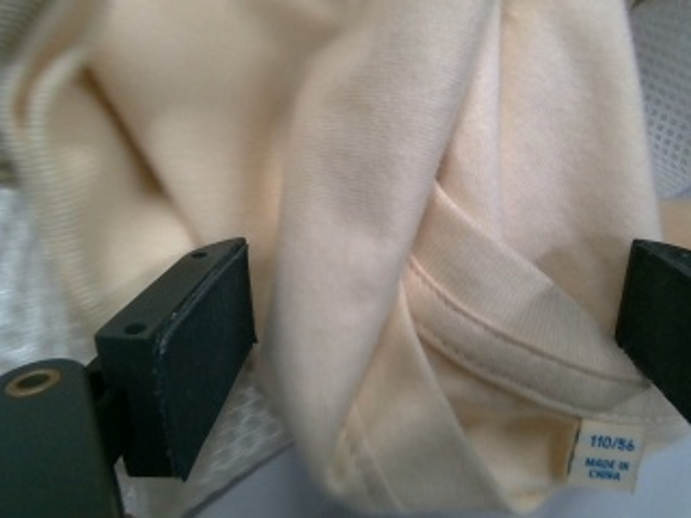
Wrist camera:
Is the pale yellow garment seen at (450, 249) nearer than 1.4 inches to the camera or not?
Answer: no
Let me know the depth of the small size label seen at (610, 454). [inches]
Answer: 3.4 inches
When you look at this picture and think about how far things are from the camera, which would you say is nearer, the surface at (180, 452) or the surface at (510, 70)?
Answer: the surface at (180, 452)
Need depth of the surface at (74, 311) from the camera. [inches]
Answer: 3.8 inches
